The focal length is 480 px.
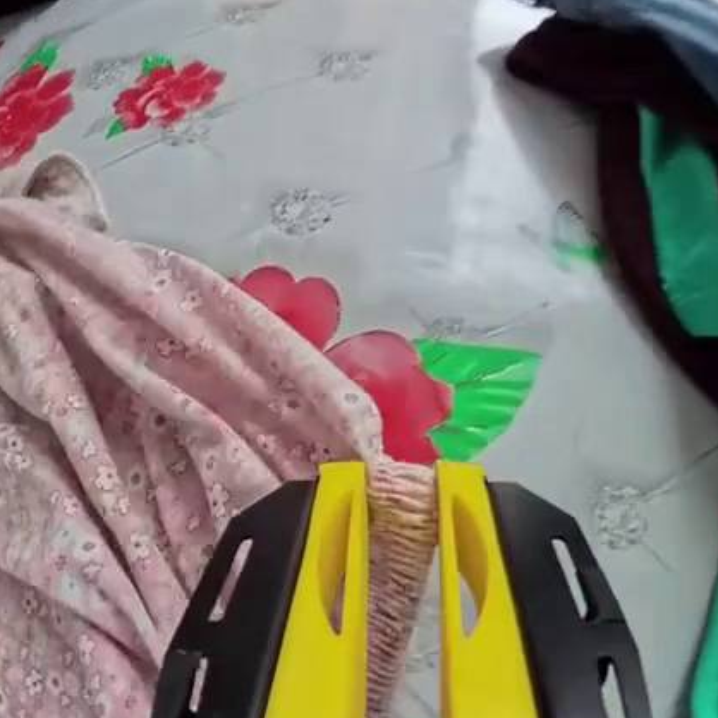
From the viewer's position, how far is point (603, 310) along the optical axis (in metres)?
0.272

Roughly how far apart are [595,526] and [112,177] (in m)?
0.385

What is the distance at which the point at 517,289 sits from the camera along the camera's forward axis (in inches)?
10.88

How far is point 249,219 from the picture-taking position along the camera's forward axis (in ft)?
0.978

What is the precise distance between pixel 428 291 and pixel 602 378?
111mm

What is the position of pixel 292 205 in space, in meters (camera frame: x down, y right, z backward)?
(-0.097, -0.041, -0.301)

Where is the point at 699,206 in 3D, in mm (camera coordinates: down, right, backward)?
(-102, 199, -245)

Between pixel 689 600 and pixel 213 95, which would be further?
pixel 213 95

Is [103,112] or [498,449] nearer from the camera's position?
[498,449]

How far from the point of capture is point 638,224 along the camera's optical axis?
27.1 centimetres

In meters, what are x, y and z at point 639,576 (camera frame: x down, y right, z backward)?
(0.111, 0.155, -0.216)

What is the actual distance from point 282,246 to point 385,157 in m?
0.094

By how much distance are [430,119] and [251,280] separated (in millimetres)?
172

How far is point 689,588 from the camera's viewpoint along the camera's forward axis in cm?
21.2

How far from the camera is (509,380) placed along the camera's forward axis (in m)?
0.256

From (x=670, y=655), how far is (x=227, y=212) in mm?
375

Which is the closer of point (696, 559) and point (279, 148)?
point (696, 559)

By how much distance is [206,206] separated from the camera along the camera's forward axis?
30.3 centimetres

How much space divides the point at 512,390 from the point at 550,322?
5.0 cm

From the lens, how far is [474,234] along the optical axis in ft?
0.952

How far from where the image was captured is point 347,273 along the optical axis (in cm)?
28.1
